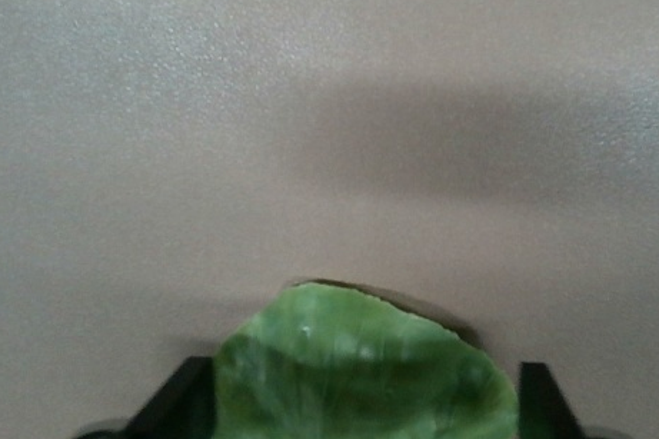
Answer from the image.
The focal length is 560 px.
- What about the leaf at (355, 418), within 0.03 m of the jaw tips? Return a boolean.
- True
